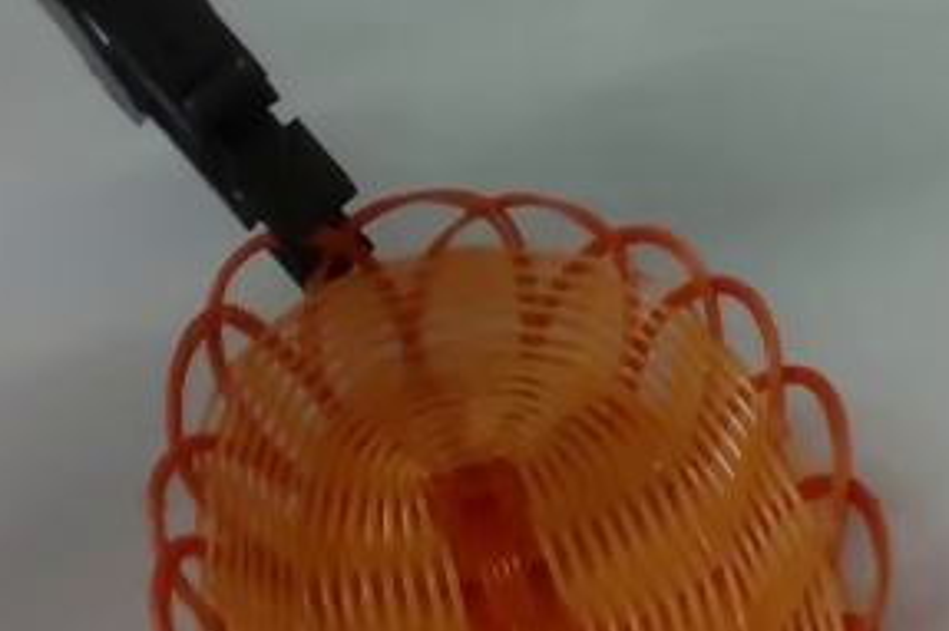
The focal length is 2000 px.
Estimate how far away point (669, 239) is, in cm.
45.9
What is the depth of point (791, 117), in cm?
54.1
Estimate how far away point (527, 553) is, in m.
0.40
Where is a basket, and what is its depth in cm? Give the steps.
Position in the image: (504, 543)
Edge pixels: (150, 503), (877, 503)
Size in pixels = 877 - 150 = 727 px
True size ≈ 15.0 cm
Distance from the camera = focal length × true size / size in pixels = 2000 × 15.0 / 727 = 41.3 cm
